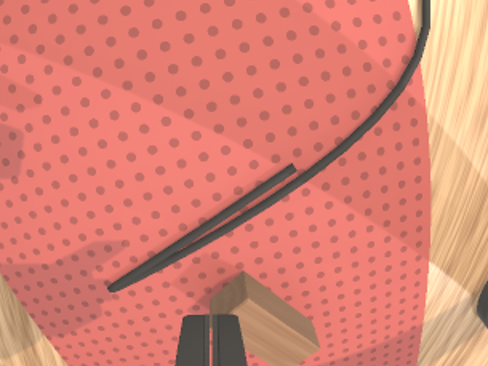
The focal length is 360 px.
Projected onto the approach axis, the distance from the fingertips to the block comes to 72 mm.
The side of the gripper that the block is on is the right.
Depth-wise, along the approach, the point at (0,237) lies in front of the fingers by 103 mm.
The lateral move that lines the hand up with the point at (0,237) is 145 mm left.
